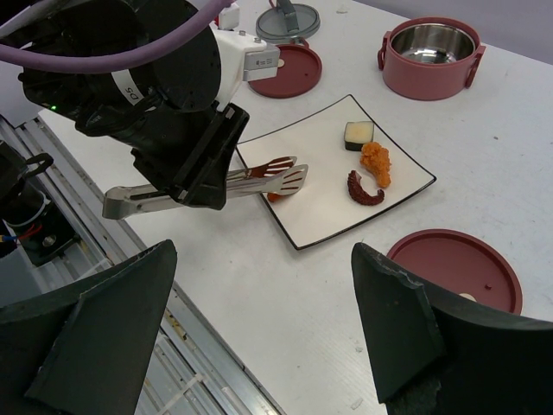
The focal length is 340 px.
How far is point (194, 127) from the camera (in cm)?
27.3
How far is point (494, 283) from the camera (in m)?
0.380
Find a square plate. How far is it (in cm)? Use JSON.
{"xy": [321, 212], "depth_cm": 45.9}
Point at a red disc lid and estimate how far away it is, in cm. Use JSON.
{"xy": [454, 259], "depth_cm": 40.4}
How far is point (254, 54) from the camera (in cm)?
26.9
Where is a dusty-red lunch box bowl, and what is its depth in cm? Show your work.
Pixel: (430, 55)
Opposite edges: (378, 58), (480, 58)
Apparent size = 480 - 378 = 102 px
Actual size ≈ 16.4 cm
Distance = focal length * actual size / apparent size = 340 * 16.4 / 102 = 54.7 cm
